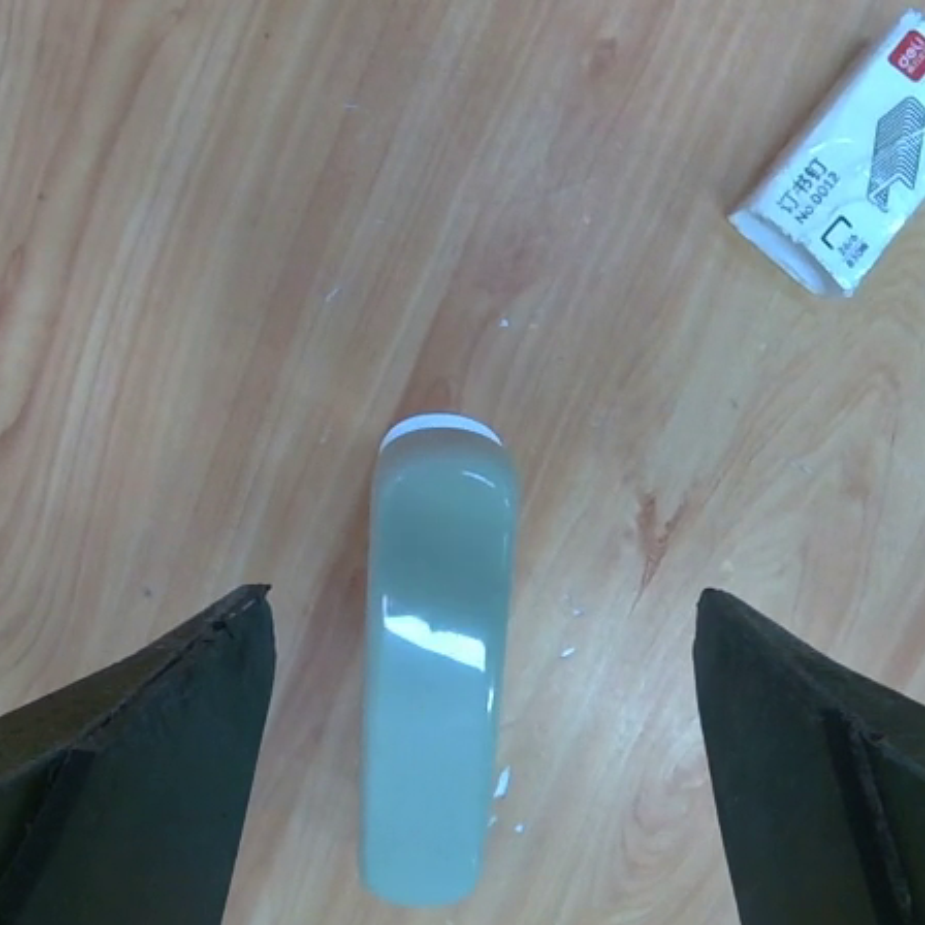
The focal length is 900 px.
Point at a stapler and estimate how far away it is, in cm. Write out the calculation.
Location: (436, 684)
Edge pixels: (364, 656), (503, 664)
Size in the image = sqrt((503 - 364)**2 + (664 - 656)**2) = 139 px
True size ~ 2.7 cm
Depth = focal length * true size / size in the image = 900 * 2.7 / 139 = 17.5 cm
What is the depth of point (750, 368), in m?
0.217
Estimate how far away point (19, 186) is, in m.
0.198
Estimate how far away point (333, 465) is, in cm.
21.4
